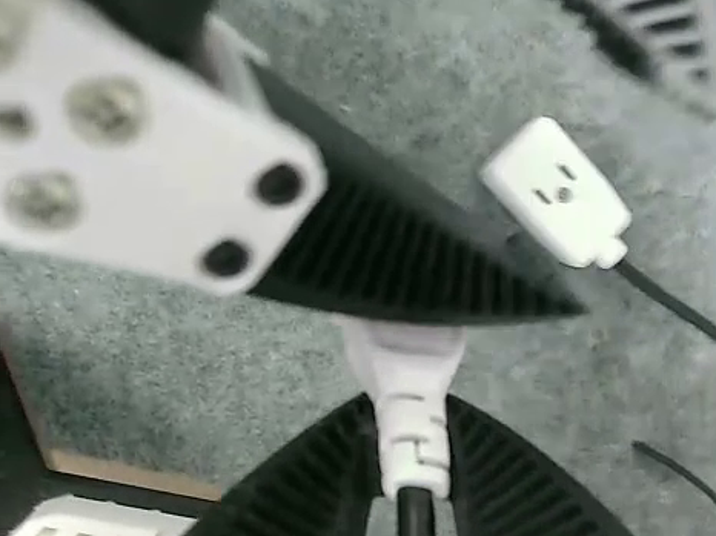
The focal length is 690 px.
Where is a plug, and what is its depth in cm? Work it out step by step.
Position in the image: (546, 181)
Opposite edges: (508, 140), (618, 261)
Apparent size = sqrt((618 - 508)^2 + (261 - 140)^2) = 164 px
Real size ≈ 6.0 cm
Distance = focal length * real size / apparent size = 690 * 6.0 / 164 = 25.2 cm
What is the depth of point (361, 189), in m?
0.100
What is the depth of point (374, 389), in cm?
12.0
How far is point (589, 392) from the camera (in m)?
0.286
